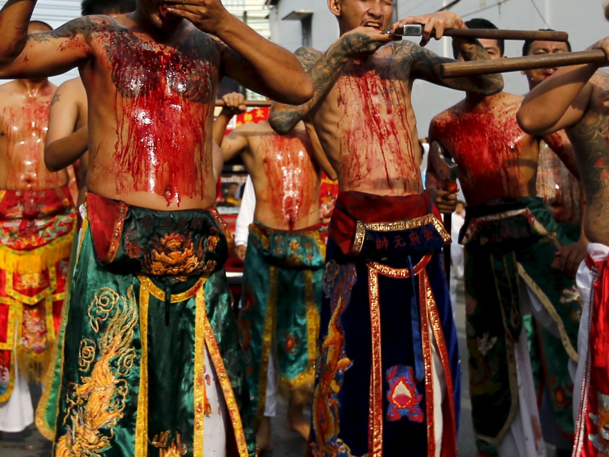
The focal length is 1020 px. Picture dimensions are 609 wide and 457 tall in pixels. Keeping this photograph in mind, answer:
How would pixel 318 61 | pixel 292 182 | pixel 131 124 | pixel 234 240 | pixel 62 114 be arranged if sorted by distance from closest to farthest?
pixel 131 124 < pixel 318 61 < pixel 62 114 < pixel 292 182 < pixel 234 240

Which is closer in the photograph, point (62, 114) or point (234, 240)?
point (62, 114)

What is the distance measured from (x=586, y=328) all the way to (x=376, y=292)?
70 cm

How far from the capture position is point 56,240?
5.36 metres

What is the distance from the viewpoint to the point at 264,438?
544 cm

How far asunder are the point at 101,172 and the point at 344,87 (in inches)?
47.9

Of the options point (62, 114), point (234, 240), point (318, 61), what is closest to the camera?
point (318, 61)

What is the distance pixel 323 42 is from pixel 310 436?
24.0 meters

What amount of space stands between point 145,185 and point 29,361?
2.64 m

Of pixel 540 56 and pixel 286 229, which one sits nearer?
pixel 540 56

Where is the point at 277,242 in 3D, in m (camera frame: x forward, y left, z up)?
(5.39, 0.15, -0.07)

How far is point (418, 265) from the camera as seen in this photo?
3.79 m

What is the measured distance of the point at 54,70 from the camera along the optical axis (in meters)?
2.95

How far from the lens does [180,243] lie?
2971 millimetres

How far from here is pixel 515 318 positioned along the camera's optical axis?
4.80 metres

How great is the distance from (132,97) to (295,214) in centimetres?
251

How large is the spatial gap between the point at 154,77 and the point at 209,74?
181 mm

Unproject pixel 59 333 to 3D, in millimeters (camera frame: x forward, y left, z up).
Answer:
(3144, 757, -328)

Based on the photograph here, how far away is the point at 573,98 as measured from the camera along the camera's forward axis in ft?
11.2

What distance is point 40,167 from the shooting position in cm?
536

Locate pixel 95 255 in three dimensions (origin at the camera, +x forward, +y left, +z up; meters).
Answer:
(2.97, 0.61, -0.08)

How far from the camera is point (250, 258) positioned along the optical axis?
5610mm

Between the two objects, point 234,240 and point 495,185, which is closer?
point 495,185
